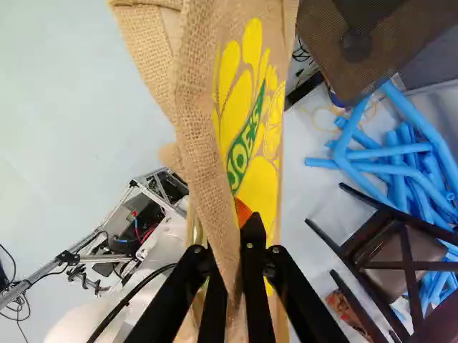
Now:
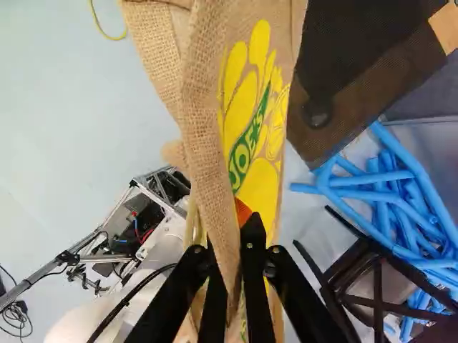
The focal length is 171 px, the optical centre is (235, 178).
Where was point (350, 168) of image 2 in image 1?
[366, 142]
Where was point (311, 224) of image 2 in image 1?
[324, 202]
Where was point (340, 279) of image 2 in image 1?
[360, 249]
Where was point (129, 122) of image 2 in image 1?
[139, 89]
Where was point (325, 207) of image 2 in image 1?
[340, 184]
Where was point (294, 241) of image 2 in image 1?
[306, 220]
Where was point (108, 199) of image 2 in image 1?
[115, 172]
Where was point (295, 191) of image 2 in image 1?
[310, 165]
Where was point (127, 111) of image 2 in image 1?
[137, 77]
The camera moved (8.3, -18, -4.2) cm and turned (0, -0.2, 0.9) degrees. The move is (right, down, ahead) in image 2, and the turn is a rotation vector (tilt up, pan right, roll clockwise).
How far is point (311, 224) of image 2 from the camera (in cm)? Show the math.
Match in image 1: (324, 202)
Lens distortion: small
Corrected for the turn = (324, 202) rotated by (0, 0.2, -0.9) degrees = (325, 201)
Shift in y = 201 − 224 = -23 px
Pixels from centre = 201 − 178 = 23 px
Depth = (focal length × move down − pixels from centre × move ahead) / shift = (171 × (-18) − 23 × (-4.2)) / (-23) = (-3078 − (-96.6)) / (-23) = -2981.4 / (-23) = 129.6 cm
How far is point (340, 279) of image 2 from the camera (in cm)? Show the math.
Match in image 1: (360, 249)
Lens distortion: small
Corrected for the turn = (360, 249) rotated by (0, 0.2, -0.9) degrees = (362, 247)
Shift in y = 247 − 279 = -32 px
Pixels from centre = 247 − 178 = 69 px
Depth = (focal length × move down − pixels from centre × move ahead) / shift = (171 × (-18) − 69 × (-4.2)) / (-32) = (-3078 − (-289.8)) / (-32) = -2788.2 / (-32) = 87.1 cm
